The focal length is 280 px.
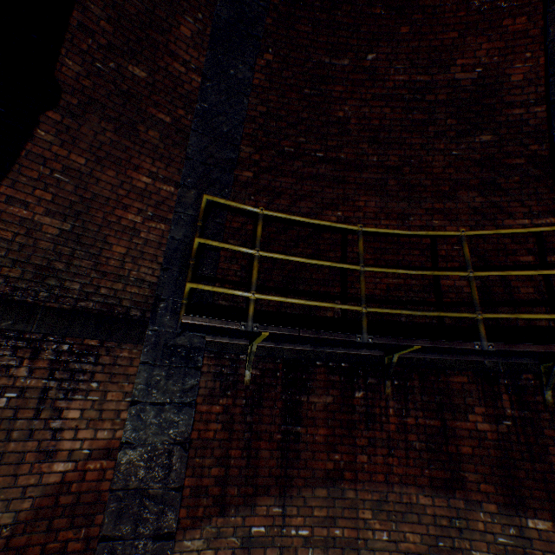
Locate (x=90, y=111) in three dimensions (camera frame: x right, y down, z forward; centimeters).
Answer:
(-228, -203, 339)

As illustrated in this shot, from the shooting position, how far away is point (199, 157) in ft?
12.4

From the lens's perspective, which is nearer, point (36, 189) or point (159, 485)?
point (159, 485)

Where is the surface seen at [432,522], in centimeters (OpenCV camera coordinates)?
(177, 281, 318)

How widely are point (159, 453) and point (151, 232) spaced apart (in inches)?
101

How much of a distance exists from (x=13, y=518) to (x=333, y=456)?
3.17 meters

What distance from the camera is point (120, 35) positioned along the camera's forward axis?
3459mm

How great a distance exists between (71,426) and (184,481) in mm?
1308

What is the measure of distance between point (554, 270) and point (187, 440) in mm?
4226

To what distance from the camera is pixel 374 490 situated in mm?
3309

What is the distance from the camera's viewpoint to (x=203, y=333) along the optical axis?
11.2 feet

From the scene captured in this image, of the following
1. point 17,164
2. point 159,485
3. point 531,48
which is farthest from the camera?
point 531,48

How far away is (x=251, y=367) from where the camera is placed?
3.50 m

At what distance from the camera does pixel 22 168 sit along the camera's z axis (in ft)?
9.96

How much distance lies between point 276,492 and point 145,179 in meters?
4.19

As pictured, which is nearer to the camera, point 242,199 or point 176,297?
point 176,297

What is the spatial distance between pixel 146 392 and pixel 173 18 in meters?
4.69

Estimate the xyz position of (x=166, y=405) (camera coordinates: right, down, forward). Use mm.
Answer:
(-1208, 1397, 3031)

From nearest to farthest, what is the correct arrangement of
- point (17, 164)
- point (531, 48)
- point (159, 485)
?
point (159, 485) < point (17, 164) < point (531, 48)

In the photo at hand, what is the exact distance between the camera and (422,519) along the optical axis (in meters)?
3.20

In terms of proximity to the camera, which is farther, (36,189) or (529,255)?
(529,255)

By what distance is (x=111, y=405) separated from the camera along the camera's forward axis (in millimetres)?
2998

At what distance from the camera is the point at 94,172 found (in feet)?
11.1
